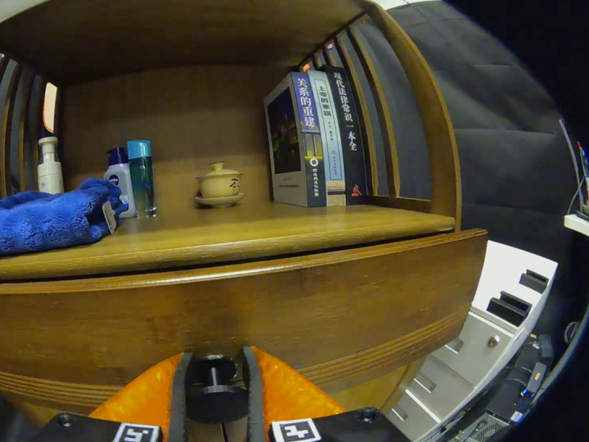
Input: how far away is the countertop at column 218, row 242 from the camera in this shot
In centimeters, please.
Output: 18.0 cm
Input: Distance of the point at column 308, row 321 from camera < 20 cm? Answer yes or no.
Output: Yes
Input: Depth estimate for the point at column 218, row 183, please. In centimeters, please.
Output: 44.8 cm
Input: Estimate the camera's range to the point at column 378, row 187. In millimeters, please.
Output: 409 mm
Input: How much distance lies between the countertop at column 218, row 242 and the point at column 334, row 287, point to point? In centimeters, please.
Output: 8.7 cm
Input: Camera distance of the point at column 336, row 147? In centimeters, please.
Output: 40.4 cm
